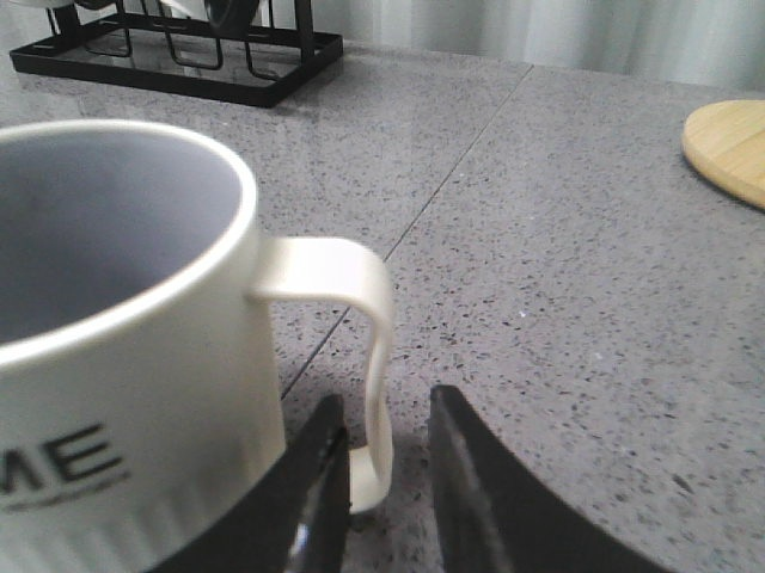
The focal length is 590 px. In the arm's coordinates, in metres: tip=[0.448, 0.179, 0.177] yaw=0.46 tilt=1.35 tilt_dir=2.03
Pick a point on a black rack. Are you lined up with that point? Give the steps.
Black rack: at (282, 59)
Spot straight below the gripper: (393, 434)
Offset right in the picture ~ -0.079 m
Offset up in the picture ~ 0.404 m
Picture right, in the arm's axes = (cos(yaw), sin(yaw)) = (cos(0.46), sin(0.46)) = (0.896, 0.444)
Picture up, in the arm's axes = (-sin(yaw), cos(yaw)) = (-0.444, 0.896)
Move = offset right * picture right + offset up * picture up = -0.079 * (0.896, 0.444) + 0.404 * (-0.444, 0.896) = (-0.250, 0.327) m
New position = tip + move = (0.448, 0.179) + (-0.250, 0.327) = (0.198, 0.506) m
Distance to move = sqrt((-0.250)**2 + 0.327**2) = 0.412 m
Lined up (within 0.02 m)? 0.412 >= 0.02, so no
